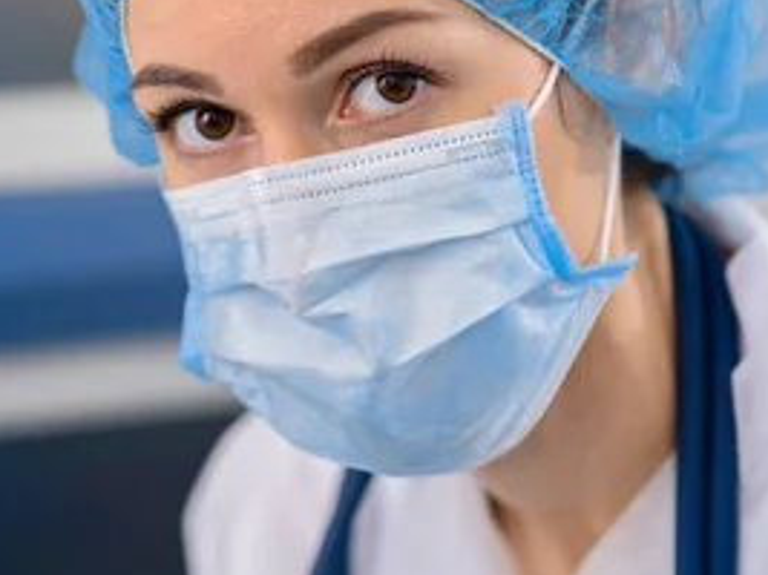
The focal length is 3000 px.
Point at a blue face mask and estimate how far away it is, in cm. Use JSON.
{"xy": [392, 297], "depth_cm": 91.6}
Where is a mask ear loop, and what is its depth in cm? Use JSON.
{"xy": [611, 176], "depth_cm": 93.7}
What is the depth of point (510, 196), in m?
0.908
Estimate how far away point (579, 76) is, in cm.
91.8
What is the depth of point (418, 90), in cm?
91.6
